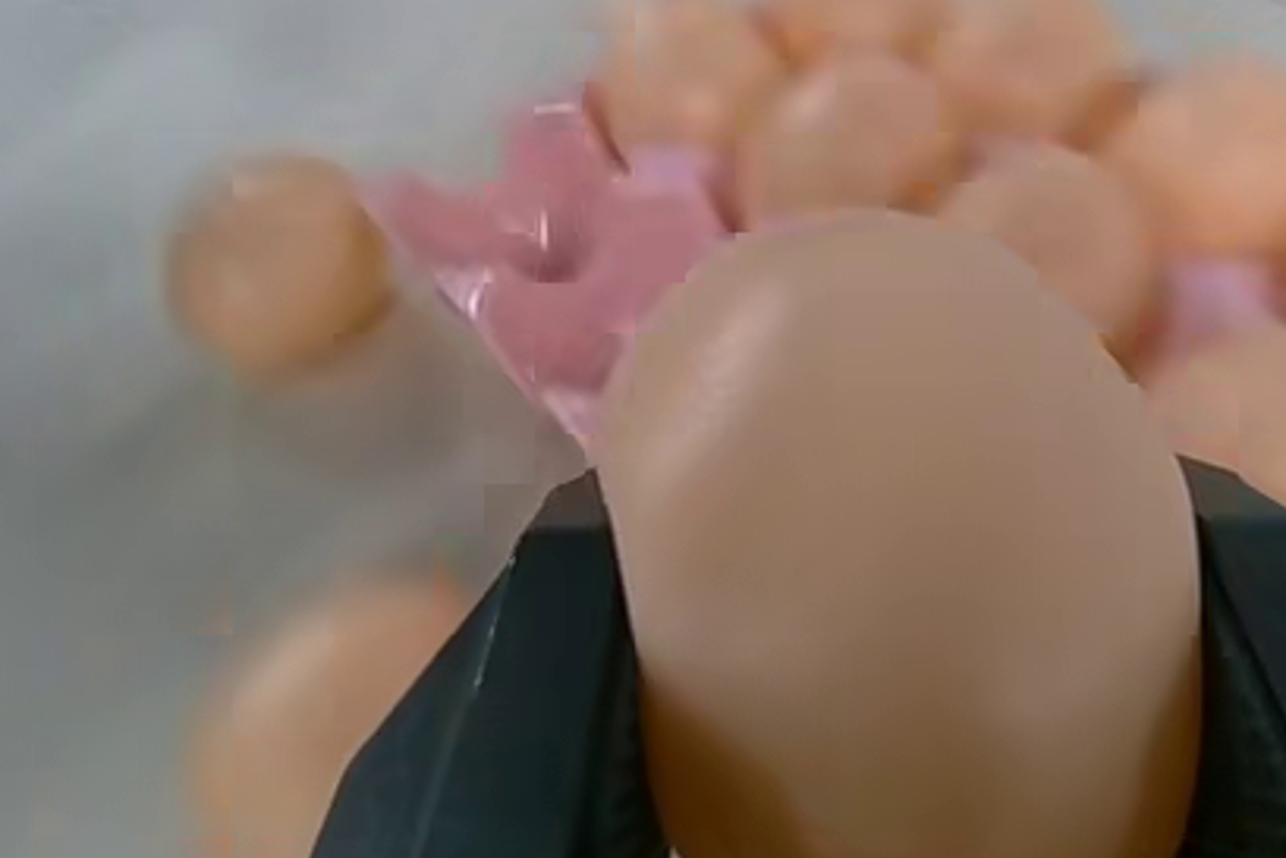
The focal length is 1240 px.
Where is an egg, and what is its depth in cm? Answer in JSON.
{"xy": [900, 592], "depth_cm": 6.6}
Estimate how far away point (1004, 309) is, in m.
0.076
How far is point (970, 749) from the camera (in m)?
0.065
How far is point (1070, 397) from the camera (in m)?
0.073
